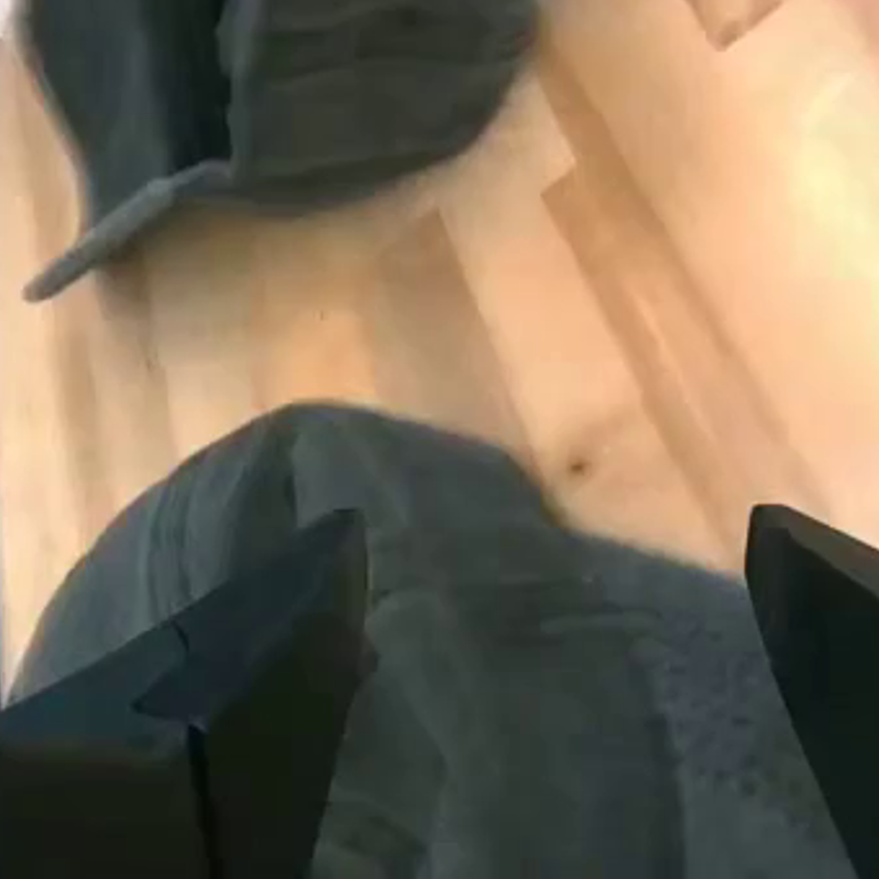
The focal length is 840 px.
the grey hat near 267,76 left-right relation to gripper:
Left
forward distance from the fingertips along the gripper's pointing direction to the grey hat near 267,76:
107 millimeters
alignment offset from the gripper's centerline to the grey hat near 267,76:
Left: 62 millimeters, up: 61 millimeters
